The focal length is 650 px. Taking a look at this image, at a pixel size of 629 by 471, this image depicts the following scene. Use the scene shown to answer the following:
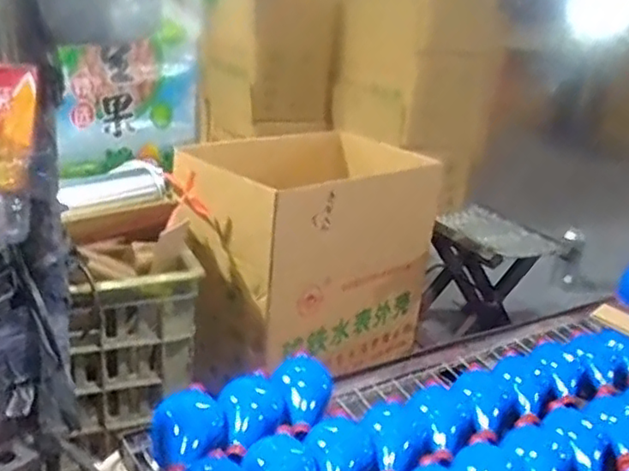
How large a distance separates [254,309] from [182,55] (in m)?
0.672

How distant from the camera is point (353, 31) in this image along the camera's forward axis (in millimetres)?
1961

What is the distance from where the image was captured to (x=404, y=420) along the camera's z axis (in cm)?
81.5

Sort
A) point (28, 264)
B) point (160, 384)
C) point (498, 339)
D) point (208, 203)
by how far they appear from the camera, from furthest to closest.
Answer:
point (498, 339) → point (208, 203) → point (160, 384) → point (28, 264)

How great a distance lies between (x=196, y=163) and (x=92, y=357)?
0.323 metres

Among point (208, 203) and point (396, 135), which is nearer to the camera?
point (208, 203)

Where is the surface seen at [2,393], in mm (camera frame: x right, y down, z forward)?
(-285, 145, 599)

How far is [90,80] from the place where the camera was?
49.92 inches

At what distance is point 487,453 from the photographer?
76.9cm

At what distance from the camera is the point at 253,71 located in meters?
2.106

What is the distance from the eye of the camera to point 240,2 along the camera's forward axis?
2018 mm

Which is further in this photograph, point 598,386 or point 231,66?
point 231,66

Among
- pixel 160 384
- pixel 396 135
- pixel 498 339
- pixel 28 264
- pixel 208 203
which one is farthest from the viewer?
pixel 396 135

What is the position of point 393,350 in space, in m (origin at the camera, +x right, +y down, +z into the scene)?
(0.153, 0.222, 1.262)

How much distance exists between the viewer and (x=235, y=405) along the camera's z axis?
80.0 cm

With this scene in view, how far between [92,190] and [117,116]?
427mm

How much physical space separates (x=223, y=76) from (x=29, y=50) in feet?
5.682

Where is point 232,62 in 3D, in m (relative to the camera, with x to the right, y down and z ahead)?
(-0.269, -0.567, 2.149)

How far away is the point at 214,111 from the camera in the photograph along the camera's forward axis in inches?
91.30

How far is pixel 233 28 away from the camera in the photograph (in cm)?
209.5

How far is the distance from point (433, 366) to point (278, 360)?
0.244 meters

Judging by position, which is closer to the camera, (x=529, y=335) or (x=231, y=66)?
(x=529, y=335)

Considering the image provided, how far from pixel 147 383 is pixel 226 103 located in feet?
4.966
